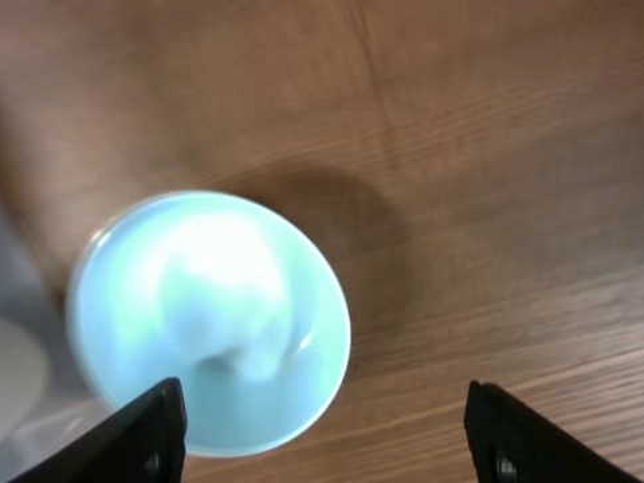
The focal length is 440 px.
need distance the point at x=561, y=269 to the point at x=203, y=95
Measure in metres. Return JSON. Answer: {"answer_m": 0.19}
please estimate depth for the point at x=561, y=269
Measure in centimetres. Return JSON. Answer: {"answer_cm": 21}
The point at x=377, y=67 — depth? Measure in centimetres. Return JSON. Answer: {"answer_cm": 20}
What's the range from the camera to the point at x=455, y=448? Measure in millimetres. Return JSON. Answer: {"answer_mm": 234}
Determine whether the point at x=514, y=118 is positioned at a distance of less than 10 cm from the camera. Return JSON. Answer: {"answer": false}
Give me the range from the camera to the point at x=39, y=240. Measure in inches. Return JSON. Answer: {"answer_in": 9}
